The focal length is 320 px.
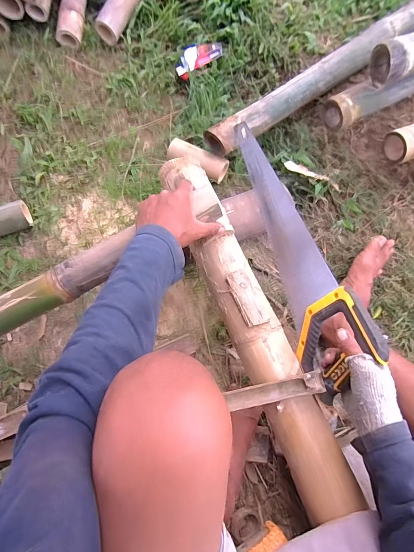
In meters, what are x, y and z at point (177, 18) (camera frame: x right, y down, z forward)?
(-0.087, -0.764, 0.941)

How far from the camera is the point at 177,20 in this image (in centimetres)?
94.3

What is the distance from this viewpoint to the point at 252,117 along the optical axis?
740 mm

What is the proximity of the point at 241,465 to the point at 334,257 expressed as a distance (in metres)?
0.474

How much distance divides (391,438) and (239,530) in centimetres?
34.0

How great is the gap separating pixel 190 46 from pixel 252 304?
80.5 centimetres

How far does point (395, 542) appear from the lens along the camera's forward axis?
0.370 metres

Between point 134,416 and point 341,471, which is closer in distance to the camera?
point 134,416

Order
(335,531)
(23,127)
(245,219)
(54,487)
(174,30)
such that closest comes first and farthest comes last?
(54,487), (335,531), (245,219), (23,127), (174,30)

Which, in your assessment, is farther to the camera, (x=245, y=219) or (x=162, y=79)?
(x=162, y=79)

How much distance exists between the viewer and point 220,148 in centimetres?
73.8

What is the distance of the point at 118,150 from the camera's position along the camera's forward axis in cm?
84.5

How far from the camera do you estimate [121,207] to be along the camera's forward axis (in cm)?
77.6

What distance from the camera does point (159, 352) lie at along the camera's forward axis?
0.264 metres

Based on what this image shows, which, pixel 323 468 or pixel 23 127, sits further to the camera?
pixel 23 127

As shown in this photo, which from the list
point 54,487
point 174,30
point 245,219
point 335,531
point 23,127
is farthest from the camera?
point 174,30

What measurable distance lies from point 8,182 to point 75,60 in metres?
0.432

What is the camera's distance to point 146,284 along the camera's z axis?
1.286ft

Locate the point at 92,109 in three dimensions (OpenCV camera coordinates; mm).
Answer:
(-319, -462, 882)

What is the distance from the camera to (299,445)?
484 mm

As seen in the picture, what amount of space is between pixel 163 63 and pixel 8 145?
49.4 centimetres

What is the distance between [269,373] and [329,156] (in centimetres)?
55.5

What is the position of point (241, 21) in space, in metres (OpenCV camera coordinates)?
(0.096, -0.713, 0.889)
